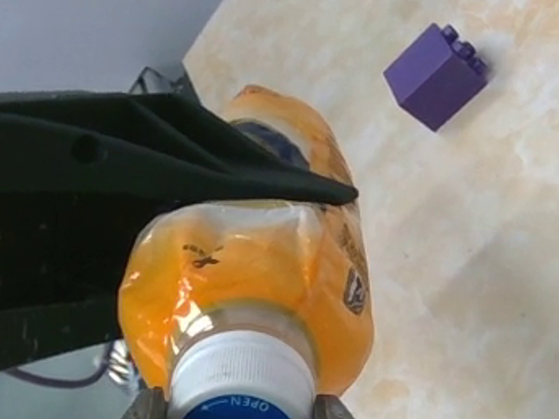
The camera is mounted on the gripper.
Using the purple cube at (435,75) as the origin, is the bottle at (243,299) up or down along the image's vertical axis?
down
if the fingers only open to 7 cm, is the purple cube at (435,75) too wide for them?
no
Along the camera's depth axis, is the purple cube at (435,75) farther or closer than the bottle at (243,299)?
farther
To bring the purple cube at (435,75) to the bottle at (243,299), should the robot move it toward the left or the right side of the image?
left
